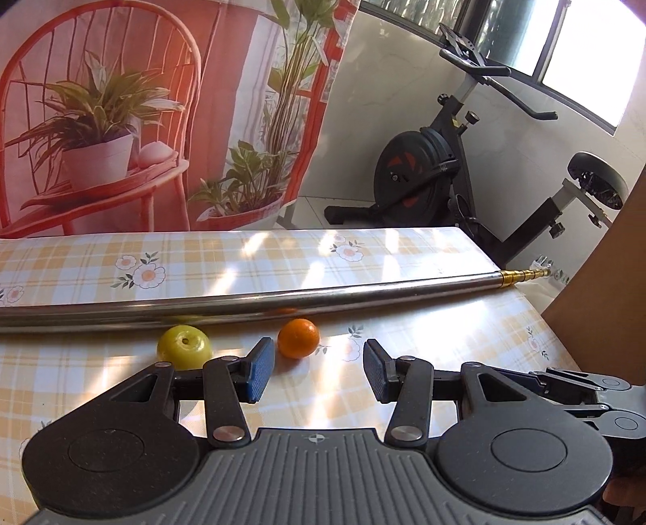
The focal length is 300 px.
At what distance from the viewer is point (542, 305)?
0.51 m

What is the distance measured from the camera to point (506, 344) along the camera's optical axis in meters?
0.36

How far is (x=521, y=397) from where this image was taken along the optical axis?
0.07m

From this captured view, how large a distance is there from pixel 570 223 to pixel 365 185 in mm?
1048

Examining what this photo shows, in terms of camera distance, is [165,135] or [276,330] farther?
[165,135]

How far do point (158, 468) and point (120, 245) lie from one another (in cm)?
35.6

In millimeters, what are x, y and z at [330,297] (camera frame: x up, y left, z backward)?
(-25, -13, -312)

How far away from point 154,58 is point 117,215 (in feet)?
1.00

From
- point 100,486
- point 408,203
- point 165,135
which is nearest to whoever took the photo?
point 100,486

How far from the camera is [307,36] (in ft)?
1.94

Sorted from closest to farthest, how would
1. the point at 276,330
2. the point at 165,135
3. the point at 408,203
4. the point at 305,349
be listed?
1. the point at 305,349
2. the point at 276,330
3. the point at 165,135
4. the point at 408,203

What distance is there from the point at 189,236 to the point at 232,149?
0.40m

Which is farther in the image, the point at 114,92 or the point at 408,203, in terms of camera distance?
the point at 408,203

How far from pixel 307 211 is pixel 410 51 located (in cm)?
95.3

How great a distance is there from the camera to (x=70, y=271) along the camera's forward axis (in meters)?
0.26

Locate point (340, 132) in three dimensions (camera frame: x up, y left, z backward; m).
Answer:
(0.662, -0.110, -1.314)

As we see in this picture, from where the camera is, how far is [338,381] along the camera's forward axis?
26.9 cm

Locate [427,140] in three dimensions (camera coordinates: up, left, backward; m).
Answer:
(0.542, -0.452, -1.093)

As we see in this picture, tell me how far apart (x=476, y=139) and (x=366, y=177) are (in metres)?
0.61

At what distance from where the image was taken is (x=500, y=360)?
13.34 inches

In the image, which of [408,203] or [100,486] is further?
[408,203]

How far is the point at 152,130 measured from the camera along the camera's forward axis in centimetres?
45.7

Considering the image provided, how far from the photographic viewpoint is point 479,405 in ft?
0.21
